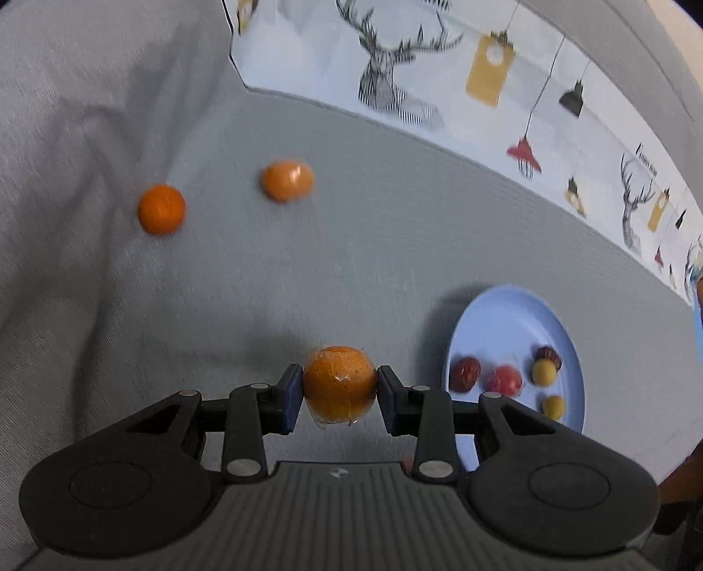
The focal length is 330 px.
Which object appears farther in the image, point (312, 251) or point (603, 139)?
point (603, 139)

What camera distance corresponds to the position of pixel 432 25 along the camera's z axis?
1.084ft

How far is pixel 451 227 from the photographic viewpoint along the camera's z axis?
0.32 meters

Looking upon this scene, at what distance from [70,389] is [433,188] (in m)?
0.37

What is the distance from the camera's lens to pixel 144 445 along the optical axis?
0.06 meters

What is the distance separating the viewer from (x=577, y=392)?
27.3 centimetres

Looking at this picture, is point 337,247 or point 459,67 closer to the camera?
point 337,247

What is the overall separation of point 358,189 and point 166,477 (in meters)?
0.28

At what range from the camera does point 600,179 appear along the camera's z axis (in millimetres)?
465

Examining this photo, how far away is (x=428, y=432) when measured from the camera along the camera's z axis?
0.246 feet

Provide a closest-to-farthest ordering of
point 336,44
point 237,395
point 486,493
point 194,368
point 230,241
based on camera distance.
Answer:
point 486,493
point 237,395
point 194,368
point 230,241
point 336,44

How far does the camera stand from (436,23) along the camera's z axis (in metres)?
0.33

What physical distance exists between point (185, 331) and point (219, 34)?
26.0 centimetres

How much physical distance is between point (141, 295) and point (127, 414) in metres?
0.08

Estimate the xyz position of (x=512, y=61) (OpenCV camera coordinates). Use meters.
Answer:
(0.258, -0.353, 0.353)

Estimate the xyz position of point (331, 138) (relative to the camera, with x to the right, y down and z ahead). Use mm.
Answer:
(-12, -161, 311)

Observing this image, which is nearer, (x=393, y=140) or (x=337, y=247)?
(x=337, y=247)

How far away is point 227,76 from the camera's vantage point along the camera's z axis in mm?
264

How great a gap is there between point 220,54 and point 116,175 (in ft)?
0.56

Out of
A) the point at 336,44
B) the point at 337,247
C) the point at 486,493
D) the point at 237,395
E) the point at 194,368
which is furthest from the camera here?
the point at 336,44

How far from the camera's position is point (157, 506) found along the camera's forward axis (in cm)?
4.4

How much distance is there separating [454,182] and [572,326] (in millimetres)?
235

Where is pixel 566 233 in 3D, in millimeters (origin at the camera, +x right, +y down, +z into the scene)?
(342, -92, 409)
